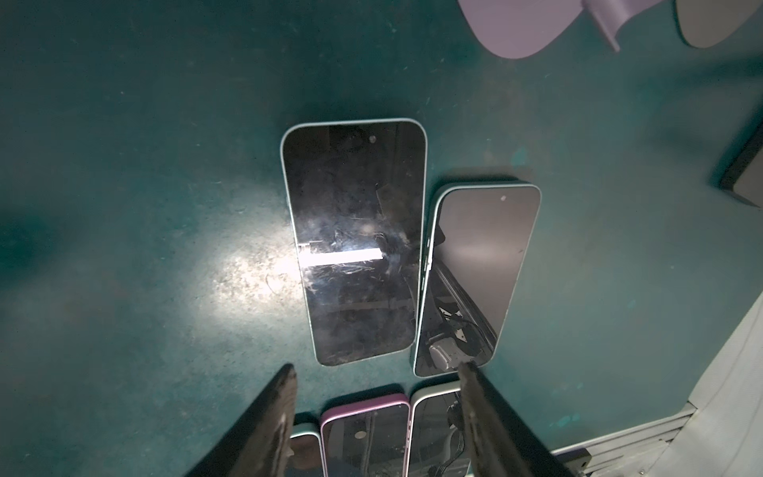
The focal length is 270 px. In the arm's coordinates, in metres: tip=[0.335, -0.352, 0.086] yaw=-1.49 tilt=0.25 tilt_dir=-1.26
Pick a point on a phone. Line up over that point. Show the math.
Phone: pixel (364, 429)
Where the gripper would land: (343, 268)
Gap right in the picture ≈ 0.011 m
Gap up in the picture ≈ -0.142 m
Picture right, in the arm's axes = (cos(yaw), sin(yaw)) = (cos(-1.49), sin(-1.49)) = (0.081, -0.997)
Picture up, in the arm's axes = (-sin(yaw), cos(yaw)) = (0.997, 0.081)
Move = gap right × picture right + gap up × picture up = 0.011 × (0.081, -0.997) + (-0.142) × (0.997, 0.081) = (-0.141, -0.022) m
Target = tip + move = (0.335, -0.352) + (-0.141, -0.022) = (0.194, -0.374) m
Length of the move = √((-0.141)² + (-0.022)²) = 0.143 m
Lined up to begin with (within 0.02 m)? 0.143 ≥ 0.02, so no
